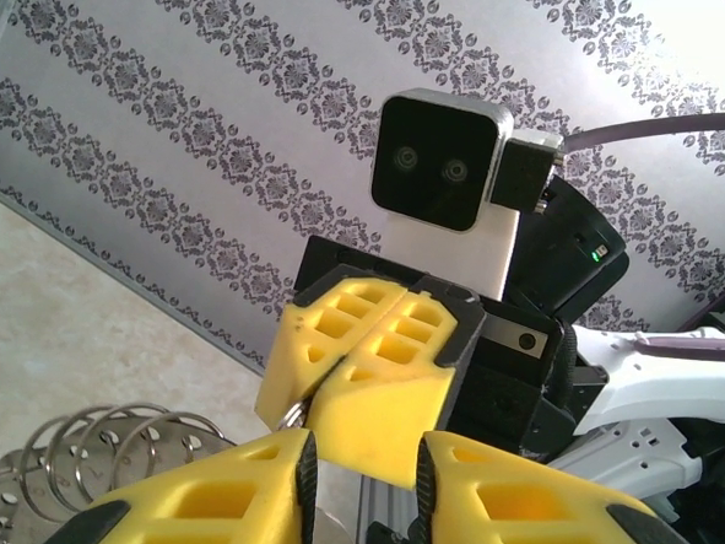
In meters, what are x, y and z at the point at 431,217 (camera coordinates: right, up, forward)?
(0.025, 0.019, 0.173)

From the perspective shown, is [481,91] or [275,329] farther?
[275,329]

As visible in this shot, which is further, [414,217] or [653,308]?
[653,308]

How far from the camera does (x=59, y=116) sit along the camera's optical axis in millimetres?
649

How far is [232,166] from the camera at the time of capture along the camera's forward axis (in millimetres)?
656

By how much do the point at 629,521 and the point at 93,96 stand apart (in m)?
0.75

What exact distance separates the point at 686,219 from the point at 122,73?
0.77 meters

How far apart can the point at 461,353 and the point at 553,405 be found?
0.557 ft

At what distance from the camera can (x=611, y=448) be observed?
0.41 metres

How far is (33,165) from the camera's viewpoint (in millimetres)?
674

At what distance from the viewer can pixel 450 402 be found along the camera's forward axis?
0.13m

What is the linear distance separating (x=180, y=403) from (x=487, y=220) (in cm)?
46.6

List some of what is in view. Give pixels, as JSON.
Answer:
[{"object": "keyring", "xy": [297, 411]}]

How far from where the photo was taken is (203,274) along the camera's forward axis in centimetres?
71.3

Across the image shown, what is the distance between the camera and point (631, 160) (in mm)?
622

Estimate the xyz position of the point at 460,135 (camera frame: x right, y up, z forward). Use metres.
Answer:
(0.032, 0.044, 0.157)

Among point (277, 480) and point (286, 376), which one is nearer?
point (277, 480)

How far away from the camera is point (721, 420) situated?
0.36 meters
